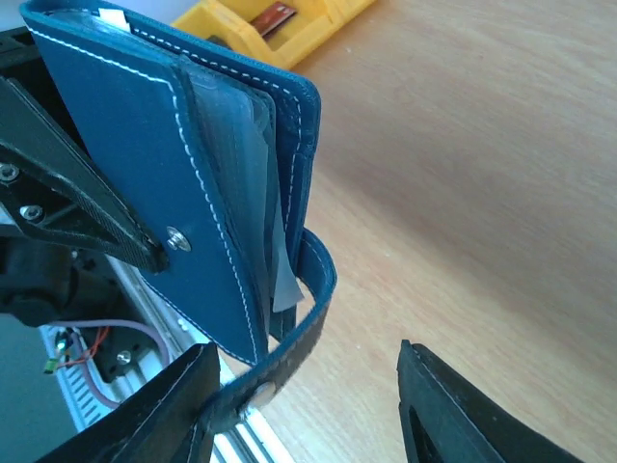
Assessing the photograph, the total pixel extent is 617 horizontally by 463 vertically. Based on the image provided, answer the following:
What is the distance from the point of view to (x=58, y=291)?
0.368 metres

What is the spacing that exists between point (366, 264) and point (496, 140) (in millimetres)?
199

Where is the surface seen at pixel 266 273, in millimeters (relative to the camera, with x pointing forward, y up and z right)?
(99, -12, -10)

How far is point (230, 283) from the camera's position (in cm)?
9.8

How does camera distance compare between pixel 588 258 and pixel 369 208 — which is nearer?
pixel 588 258

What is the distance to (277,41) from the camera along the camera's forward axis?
23.15 inches

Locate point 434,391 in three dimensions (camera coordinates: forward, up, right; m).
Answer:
(0.070, -0.030, 0.024)

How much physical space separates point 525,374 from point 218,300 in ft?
1.022

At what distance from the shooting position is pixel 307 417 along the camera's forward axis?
352mm

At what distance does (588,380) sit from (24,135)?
0.395 metres

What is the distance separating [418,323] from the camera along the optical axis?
1.176 feet

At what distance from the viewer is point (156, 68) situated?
65 millimetres

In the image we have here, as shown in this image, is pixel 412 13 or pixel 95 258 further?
pixel 412 13

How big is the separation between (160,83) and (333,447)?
35.2 centimetres

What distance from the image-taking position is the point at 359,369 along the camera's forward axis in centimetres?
35.7

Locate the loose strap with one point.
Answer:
[302, 343]

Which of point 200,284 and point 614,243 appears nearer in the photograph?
point 200,284

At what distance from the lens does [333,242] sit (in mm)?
420
